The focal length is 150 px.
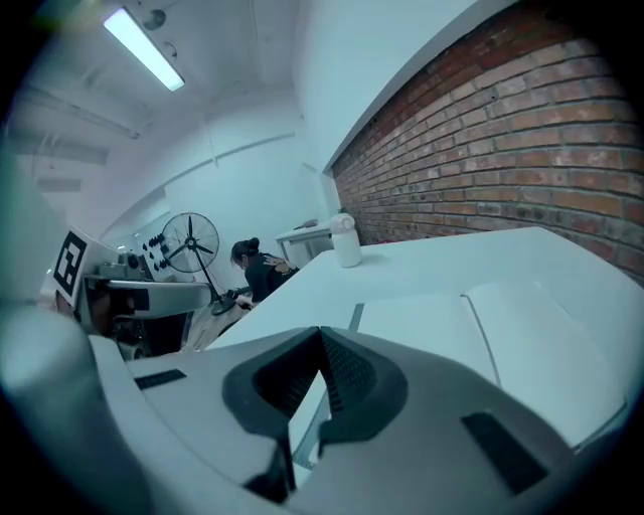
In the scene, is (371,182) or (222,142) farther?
(222,142)

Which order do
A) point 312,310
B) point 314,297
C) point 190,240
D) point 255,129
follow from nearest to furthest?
1. point 312,310
2. point 314,297
3. point 190,240
4. point 255,129

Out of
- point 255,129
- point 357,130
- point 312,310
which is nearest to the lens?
point 312,310

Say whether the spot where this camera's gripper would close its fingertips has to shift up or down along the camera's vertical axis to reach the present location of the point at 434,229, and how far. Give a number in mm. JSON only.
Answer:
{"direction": "up", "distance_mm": 186}

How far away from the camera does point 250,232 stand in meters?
2.129

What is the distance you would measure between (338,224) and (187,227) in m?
2.201

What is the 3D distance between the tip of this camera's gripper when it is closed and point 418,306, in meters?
0.174

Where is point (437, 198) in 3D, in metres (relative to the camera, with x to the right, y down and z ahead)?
(0.581, -0.281, 0.635)

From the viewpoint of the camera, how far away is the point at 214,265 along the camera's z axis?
2.129 m

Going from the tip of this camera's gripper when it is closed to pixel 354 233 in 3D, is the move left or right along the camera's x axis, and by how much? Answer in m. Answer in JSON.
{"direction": "right", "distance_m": 0.089}

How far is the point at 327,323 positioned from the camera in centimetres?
22.2

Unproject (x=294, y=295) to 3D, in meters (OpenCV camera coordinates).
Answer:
(-0.064, 0.094, 0.337)

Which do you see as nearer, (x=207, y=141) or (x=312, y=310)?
(x=312, y=310)

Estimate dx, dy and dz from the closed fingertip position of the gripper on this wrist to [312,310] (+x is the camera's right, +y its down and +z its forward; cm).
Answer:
(-1.1, 4.9, 15.9)

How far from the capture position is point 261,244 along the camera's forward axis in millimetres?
2196

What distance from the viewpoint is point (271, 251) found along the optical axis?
2.242m

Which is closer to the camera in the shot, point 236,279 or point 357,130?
point 357,130

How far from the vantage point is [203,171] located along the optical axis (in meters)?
1.785

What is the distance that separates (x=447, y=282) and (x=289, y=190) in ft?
7.329

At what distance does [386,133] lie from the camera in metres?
0.777

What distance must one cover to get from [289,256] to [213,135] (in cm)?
228.1

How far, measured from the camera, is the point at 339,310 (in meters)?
0.245

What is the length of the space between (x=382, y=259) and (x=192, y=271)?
8.366ft

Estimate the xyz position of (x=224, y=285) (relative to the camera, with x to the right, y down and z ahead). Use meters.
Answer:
(-1.601, 0.513, 2.224)

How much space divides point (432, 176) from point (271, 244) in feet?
6.876

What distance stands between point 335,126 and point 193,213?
1.975 m

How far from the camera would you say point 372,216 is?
4.486 feet
